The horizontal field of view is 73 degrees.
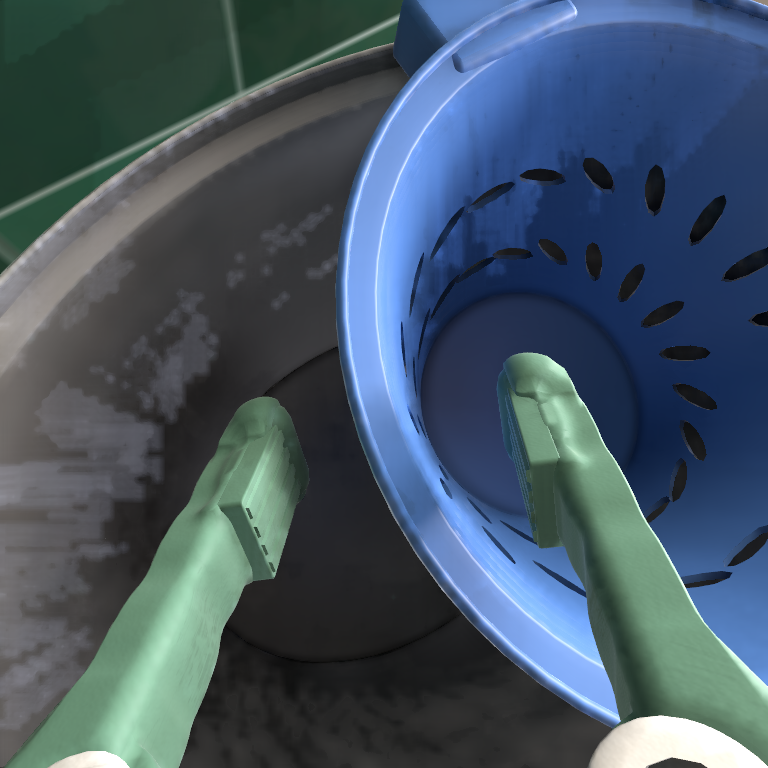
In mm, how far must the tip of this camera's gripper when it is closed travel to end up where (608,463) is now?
57

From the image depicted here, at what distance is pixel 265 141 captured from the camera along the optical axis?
6.72 inches

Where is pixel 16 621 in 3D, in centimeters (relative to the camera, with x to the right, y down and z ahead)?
(-12.1, 7.8, 17.0)

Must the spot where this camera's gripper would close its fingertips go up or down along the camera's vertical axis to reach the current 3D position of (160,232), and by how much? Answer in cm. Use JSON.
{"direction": "up", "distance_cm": 6.1}

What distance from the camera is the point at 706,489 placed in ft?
0.74

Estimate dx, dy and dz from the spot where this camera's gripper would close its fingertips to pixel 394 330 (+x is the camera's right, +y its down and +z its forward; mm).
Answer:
(0, -29, 29)

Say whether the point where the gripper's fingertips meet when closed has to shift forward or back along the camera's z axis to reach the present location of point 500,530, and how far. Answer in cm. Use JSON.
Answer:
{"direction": "forward", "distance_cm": 7.5}

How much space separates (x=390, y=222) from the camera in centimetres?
14.2

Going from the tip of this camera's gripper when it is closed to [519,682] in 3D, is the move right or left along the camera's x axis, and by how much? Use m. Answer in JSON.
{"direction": "right", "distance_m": 0.068}

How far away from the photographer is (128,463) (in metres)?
0.24

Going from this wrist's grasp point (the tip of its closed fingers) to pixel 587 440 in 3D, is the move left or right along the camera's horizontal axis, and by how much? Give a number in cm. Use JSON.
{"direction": "right", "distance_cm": 3.6}

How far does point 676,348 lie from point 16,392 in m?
0.32

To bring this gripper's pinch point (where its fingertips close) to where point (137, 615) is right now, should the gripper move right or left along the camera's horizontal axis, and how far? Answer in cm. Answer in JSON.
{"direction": "left", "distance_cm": 4.3}

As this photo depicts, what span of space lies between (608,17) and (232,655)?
374mm

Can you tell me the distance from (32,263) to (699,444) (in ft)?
1.02

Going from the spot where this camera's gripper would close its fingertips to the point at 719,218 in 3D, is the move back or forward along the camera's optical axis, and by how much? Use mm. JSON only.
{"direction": "forward", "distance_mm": 84}

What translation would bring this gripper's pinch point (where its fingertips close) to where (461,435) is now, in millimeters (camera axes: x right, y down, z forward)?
(35, 14, 125)

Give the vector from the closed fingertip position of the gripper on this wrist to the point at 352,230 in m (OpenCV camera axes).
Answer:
(-0.012, -0.050, -0.006)

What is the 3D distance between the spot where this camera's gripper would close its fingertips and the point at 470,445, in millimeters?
132

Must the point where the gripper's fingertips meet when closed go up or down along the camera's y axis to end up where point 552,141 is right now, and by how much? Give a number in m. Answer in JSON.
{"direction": "up", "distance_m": 0.105}
